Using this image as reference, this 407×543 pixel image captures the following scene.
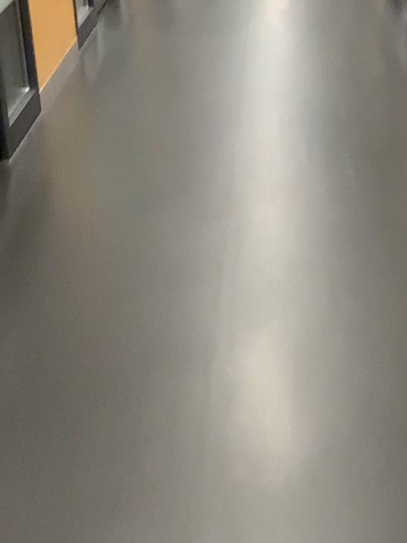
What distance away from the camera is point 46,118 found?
4.67 metres

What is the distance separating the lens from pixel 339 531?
85.5 inches

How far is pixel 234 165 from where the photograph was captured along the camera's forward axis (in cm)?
406

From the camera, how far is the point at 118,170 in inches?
161

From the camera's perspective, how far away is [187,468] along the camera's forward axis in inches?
94.7

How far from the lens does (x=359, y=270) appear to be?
3235mm

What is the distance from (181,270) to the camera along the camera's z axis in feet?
10.8

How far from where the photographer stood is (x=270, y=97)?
4771mm

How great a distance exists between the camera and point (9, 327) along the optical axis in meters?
3.06
